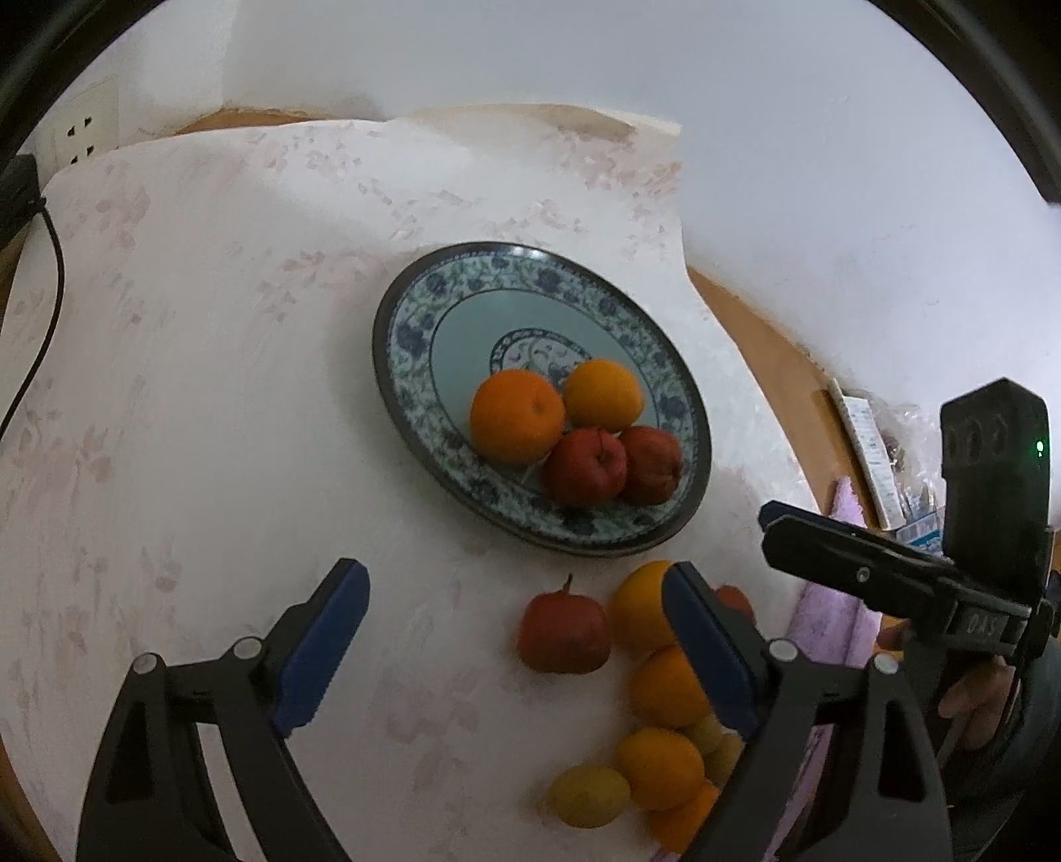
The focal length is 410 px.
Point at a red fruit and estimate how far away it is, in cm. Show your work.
Location: (583, 471)
Opposite edges: (543, 467), (626, 467)
Size in pixels = 626 - 543 = 83 px
Actual size ≈ 3.1 cm
Depth = focal length × actual size / size in pixels = 410 × 3.1 / 83 = 15.3 cm
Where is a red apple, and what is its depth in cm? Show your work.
Location: (654, 453)
Opposite edges: (650, 427), (652, 505)
Size in pixels = √((652 - 650)² + (505 - 427)²) = 78 px
Actual size ≈ 3.2 cm
Depth = focal length × actual size / size in pixels = 410 × 3.2 / 78 = 16.8 cm
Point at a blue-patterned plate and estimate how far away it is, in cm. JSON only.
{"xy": [477, 309], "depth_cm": 19.7}
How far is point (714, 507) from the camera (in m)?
0.213
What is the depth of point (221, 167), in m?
0.155
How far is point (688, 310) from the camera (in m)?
0.313
